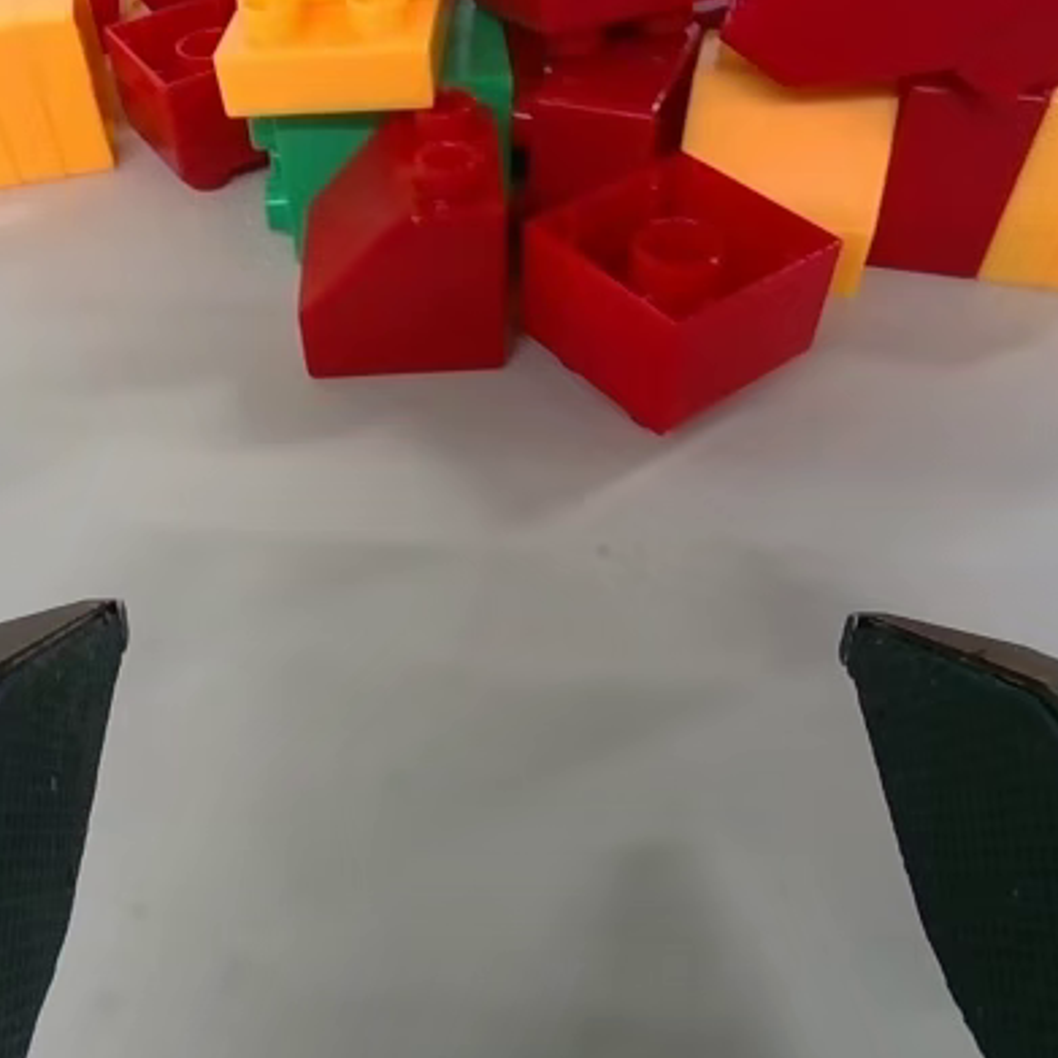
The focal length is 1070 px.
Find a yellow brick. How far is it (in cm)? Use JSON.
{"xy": [334, 20], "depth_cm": 16.4}
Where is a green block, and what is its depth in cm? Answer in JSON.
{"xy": [315, 163], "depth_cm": 17.7}
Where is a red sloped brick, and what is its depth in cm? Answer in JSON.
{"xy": [407, 250], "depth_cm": 15.7}
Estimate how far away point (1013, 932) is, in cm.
7.4
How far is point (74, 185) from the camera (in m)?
0.219
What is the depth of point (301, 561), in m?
0.149
